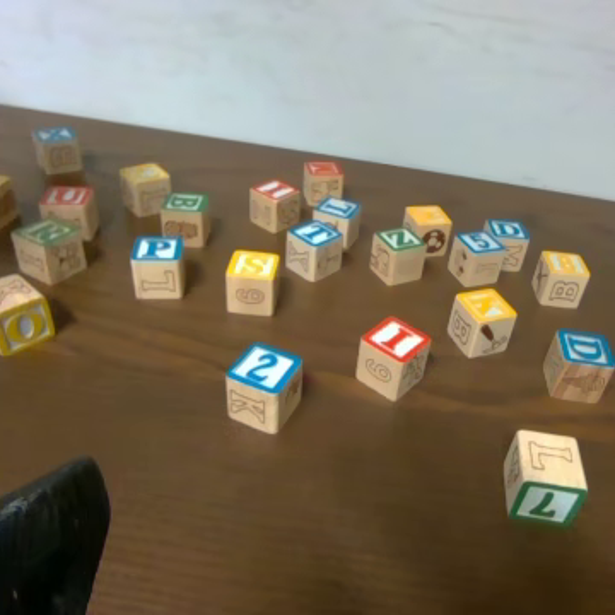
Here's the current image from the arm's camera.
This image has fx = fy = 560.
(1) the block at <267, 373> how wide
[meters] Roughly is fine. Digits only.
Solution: 0.04
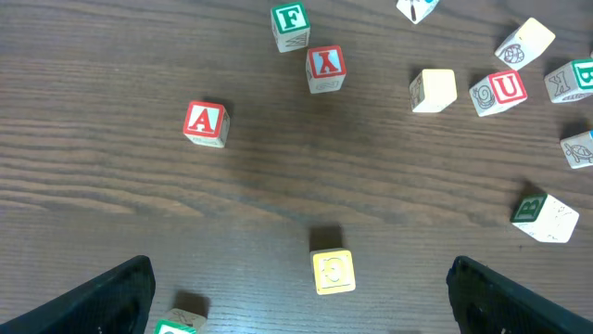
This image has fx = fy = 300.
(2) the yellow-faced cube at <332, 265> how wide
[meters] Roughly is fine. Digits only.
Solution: 0.03
